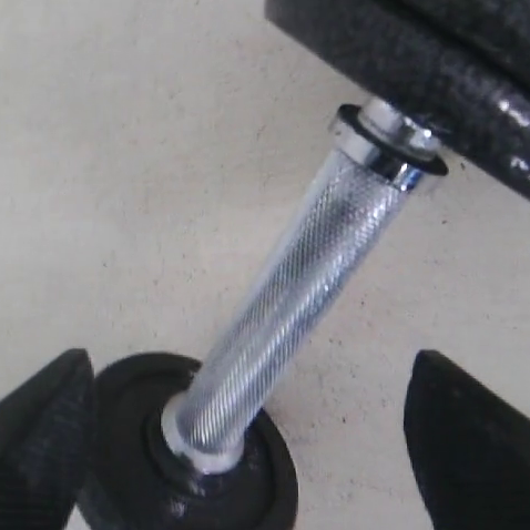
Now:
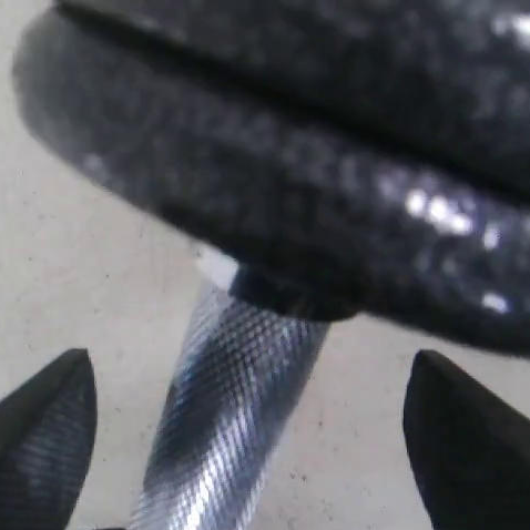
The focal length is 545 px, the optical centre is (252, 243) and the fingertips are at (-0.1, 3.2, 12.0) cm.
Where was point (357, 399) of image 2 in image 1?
[395, 289]
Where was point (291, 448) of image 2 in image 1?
[335, 319]
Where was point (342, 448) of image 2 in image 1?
[374, 324]
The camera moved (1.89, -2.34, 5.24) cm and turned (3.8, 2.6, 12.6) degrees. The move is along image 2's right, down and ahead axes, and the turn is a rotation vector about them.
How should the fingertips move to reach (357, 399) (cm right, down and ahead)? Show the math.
In image 1: (395, 289)
Lens distortion: small
Corrected for the turn = (395, 289) rotated by (-3.8, -2.6, -12.6) degrees = (380, 295)
Parallax in y = 295 - 399 = -104 px
Pixels from centre = 295 - 243 = 52 px
Depth = (focal length * move down - pixels from centre * move ahead) / parallax = (545 * (-2.34) - 52 * 5.24) / (-104) = (-1275.3 - 272.48) / (-104) = -1547.78 / (-104) = 14.9 cm
Right of the camera = (x - centre x) * depth / focal length = (357 - 252) * 14.9 / 545 = 2.9 cm
Down from the camera = (y - centre y) * depth / focal length = (399 - 243) * 14.9 / 545 = 4.3 cm
From the fingertips = (right, down, depth) - fingertips = (2.9, 4.3, 14.9) - (-0.1, 3.2, 12.0) = (3.0, 1.1, 2.9) cm
Would the fingertips close on that exact spot? no
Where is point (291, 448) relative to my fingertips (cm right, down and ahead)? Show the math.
In image 1: (335, 319)
Lens distortion: small
Corrected for the turn = (335, 319) rotated by (-3.8, -2.6, -12.6) degrees = (329, 338)
Parallax in y = 338 - 448 = -110 px
Pixels from centre = 338 - 243 = 95 px
Depth = (focal length * move down - pixels from centre * move ahead) / parallax = (545 * (-2.34) - 95 * 5.24) / (-110) = (-1275.3 - 497.8) / (-110) = -1773.1 / (-110) = 16.1 cm
Right of the camera = (x - centre x) * depth / focal length = (291 - 252) * 16.1 / 545 = 1.2 cm
Down from the camera = (y - centre y) * depth / focal length = (448 - 243) * 16.1 / 545 = 6.1 cm
From the fingertips = (right, down, depth) - fingertips = (1.2, 6.1, 16.1) - (-0.1, 3.2, 12.0) = (1.3, 2.9, 4.1) cm
Would the fingertips close on that exact spot? no
